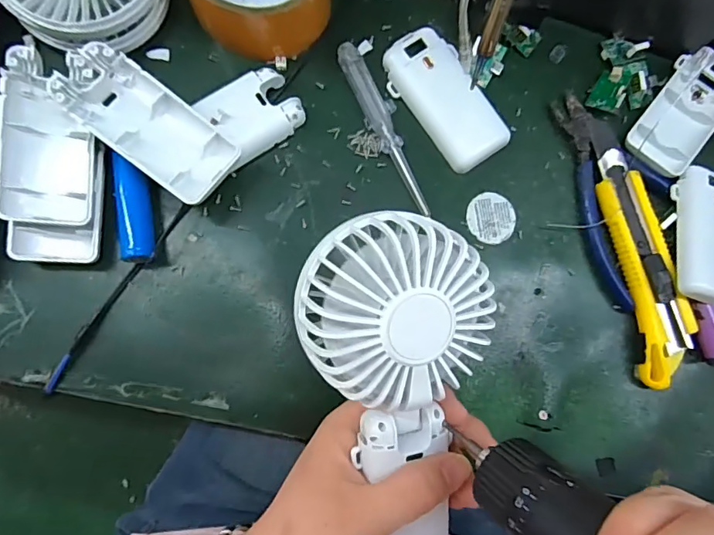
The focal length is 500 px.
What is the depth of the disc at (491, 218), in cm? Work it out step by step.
Edge pixels: (491, 191), (491, 245)
Physical size across the view ~ 3.5 cm
Size in the image = 245 - 191 = 54 px
Distance = focal length * physical size / size in the image = 500 * 3.5 / 54 = 32.4 cm
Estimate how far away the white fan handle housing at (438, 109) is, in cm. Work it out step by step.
Edge pixels: (398, 39), (482, 162)
Physical size across the view ~ 9.6 cm
Size in the image = sqrt((482 - 398)**2 + (162 - 39)**2) = 149 px
Distance = focal length * physical size / size in the image = 500 * 9.6 / 149 = 32.2 cm
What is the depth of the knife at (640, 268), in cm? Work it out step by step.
Edge pixels: (614, 147), (667, 388)
Physical size across the view ~ 16.4 cm
Size in the image = sqrt((667 - 614)**2 + (388 - 147)**2) = 247 px
Distance = focal length * physical size / size in the image = 500 * 16.4 / 247 = 33.2 cm
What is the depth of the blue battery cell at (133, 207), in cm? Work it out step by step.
Edge pixels: (125, 159), (134, 262)
Physical size across the view ~ 6.1 cm
Size in the image = sqrt((134 - 125)**2 + (262 - 159)**2) = 103 px
Distance = focal length * physical size / size in the image = 500 * 6.1 / 103 = 29.6 cm
